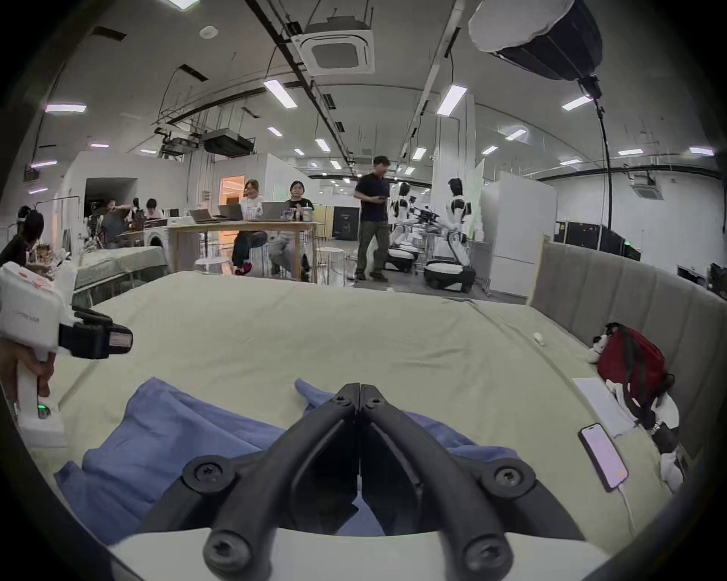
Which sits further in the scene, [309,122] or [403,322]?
[309,122]

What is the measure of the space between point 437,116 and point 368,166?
150.34 inches

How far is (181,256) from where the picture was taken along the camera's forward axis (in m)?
1.913

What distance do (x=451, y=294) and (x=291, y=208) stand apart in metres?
2.132

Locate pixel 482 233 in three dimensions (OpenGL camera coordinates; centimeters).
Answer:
(185.5, 89.3, -298.2)

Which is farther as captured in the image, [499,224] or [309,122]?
[309,122]

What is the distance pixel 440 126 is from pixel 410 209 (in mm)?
3753

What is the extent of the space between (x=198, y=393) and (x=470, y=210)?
305.0cm

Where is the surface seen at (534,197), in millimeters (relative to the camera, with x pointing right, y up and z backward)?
(2363, 1295, -2195)

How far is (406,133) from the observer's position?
640.1cm

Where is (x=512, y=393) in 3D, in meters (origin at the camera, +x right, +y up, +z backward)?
(0.304, -0.211, -0.341)

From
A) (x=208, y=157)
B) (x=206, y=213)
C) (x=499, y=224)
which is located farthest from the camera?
(x=208, y=157)

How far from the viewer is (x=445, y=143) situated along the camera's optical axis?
4.631 meters

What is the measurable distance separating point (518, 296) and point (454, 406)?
3.190 meters

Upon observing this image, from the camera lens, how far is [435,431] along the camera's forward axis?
0.257m

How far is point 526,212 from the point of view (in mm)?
2297

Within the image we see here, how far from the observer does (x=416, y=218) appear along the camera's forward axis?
331.1 cm

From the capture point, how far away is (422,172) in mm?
7418

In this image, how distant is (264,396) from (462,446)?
1.038ft

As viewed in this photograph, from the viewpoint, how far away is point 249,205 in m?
2.296

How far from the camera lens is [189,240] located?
2.003 m

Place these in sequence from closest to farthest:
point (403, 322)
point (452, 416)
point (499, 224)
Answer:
point (452, 416) → point (403, 322) → point (499, 224)

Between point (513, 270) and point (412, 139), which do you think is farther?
point (412, 139)
